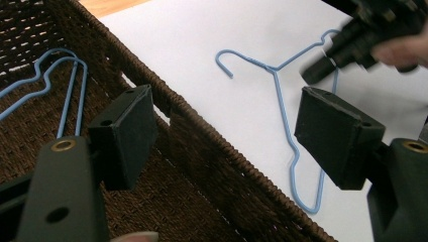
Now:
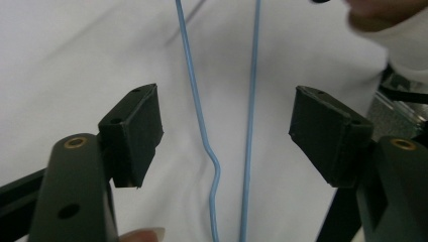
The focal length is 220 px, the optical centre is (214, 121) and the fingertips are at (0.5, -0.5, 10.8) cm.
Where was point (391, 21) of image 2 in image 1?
[424, 65]
